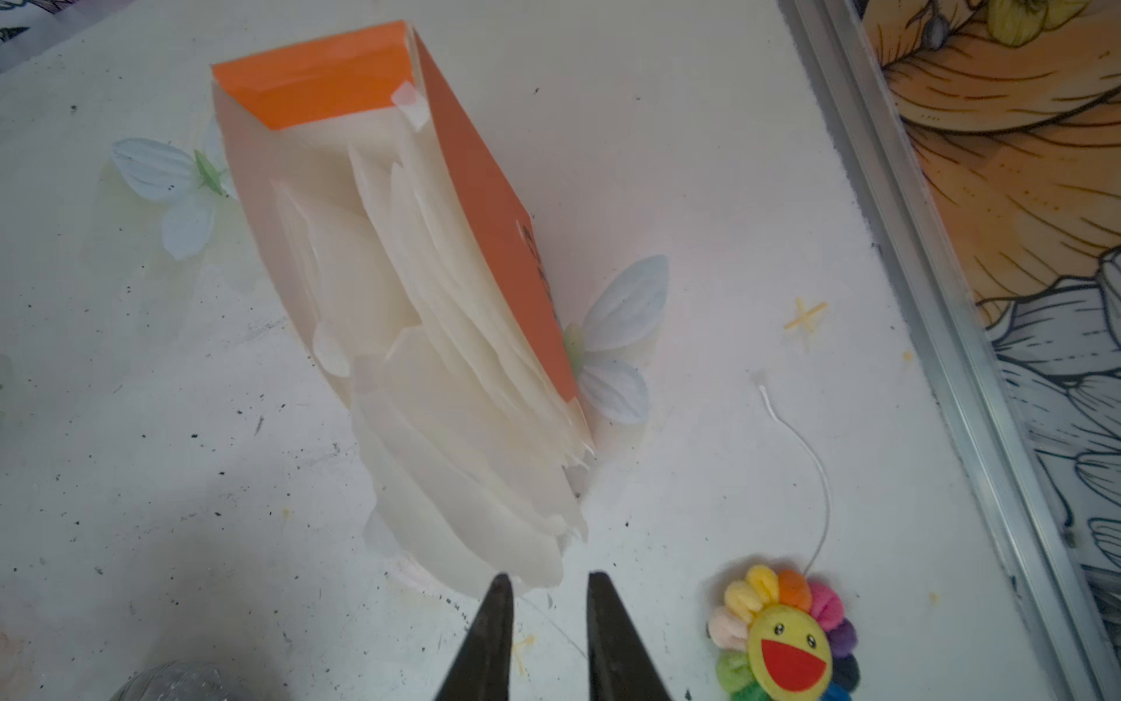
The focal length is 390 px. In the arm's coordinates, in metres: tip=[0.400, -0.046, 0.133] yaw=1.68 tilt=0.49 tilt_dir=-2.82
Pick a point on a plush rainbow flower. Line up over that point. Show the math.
Plush rainbow flower: at (780, 629)
Going straight down, the gripper lands at: (570, 472)
Offset right in the picture ~ 0.103 m
Offset up in the picture ~ -0.066 m
Picture right, in the arm's axes = (cos(yaw), sin(yaw)) = (cos(1.68), sin(1.68)) = (-0.109, 0.994)
Picture up, in the arm's axes = (-sin(yaw), cos(yaw)) = (-0.994, -0.109)
Move = offset right * picture right + offset up * picture up = 0.103 * (-0.109, 0.994) + (-0.066) * (-0.994, -0.109) = (0.054, 0.110) m
New position = tip + move = (0.400, -0.046) + (0.054, 0.110) = (0.454, 0.064) m
Length of the move = sqrt(0.054**2 + 0.110**2) = 0.123 m
Lined up before moving (within 0.02 m)? 0.123 >= 0.02, so no
